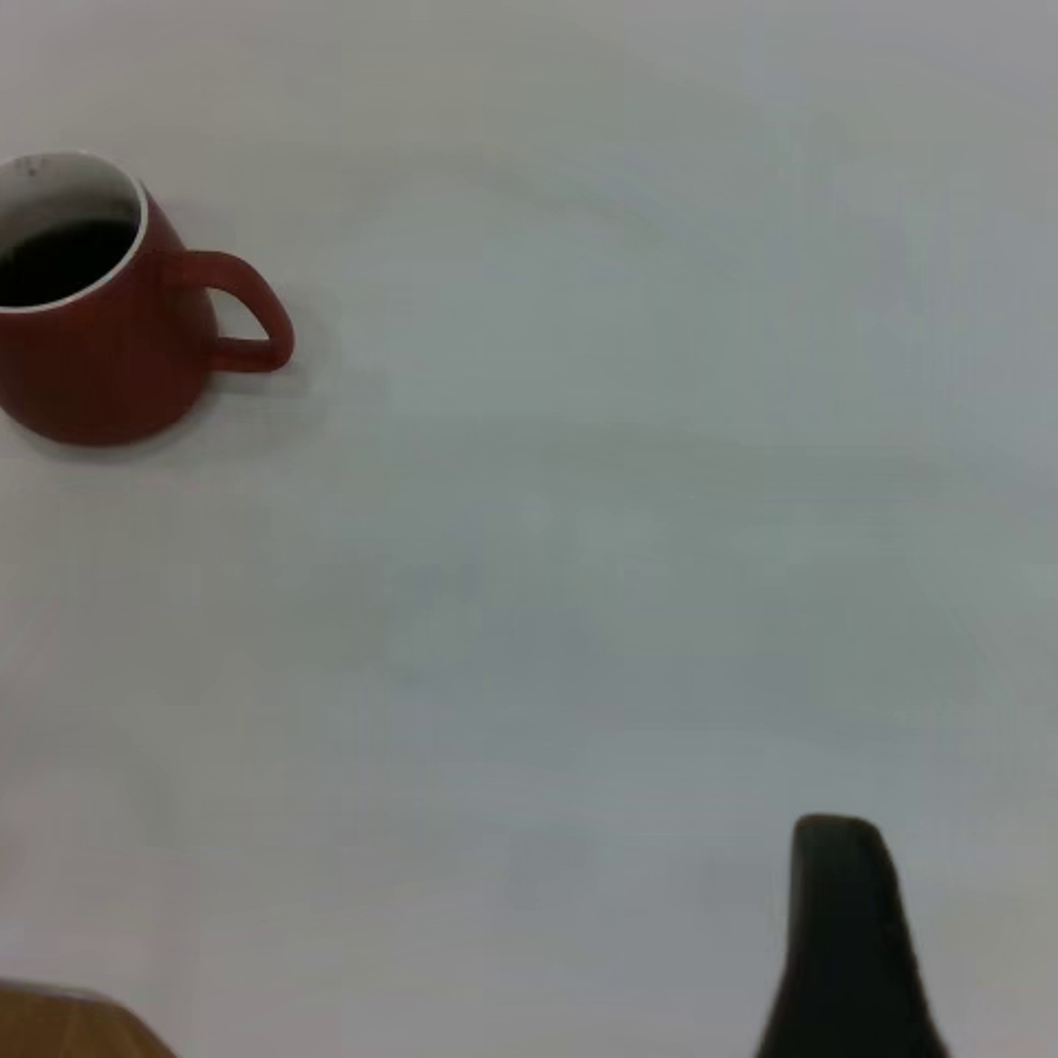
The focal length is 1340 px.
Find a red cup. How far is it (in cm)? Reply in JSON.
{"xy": [102, 364], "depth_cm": 51.6}
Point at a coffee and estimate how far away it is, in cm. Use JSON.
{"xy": [54, 265], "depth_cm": 55.3}
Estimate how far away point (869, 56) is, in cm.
68.0
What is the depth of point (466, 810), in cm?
48.9
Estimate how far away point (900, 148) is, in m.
0.650
